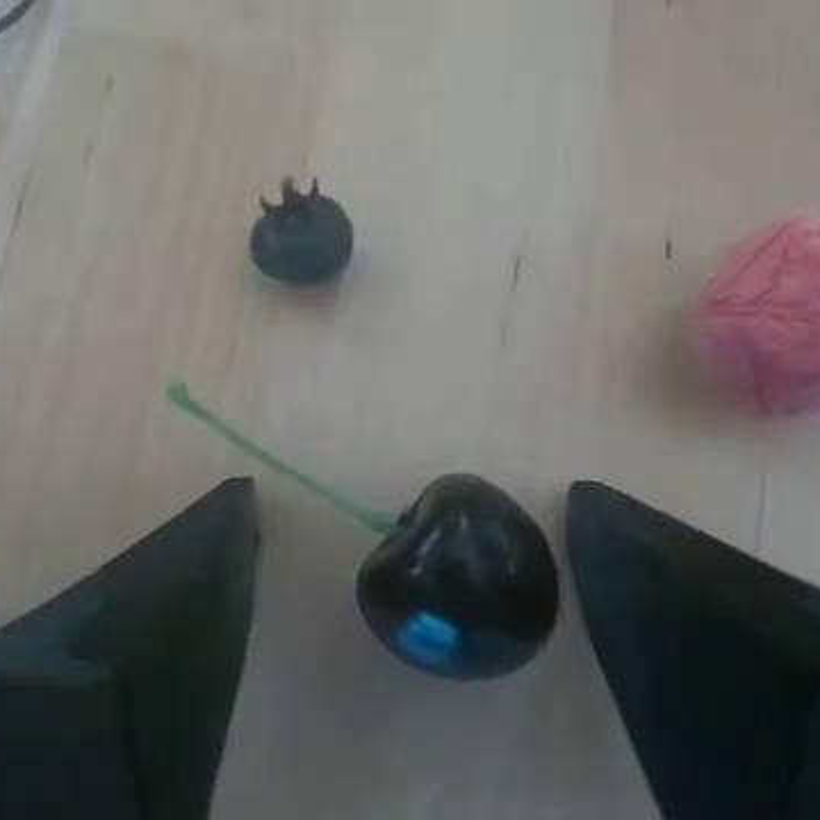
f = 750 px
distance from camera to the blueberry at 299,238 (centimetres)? 10.6 centimetres.
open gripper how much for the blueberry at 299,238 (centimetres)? 1.5 centimetres.
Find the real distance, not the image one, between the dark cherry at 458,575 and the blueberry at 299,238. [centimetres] 5.2 centimetres.
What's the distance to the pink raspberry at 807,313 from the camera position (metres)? 0.096 metres.
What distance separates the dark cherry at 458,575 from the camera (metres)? 0.087 metres.
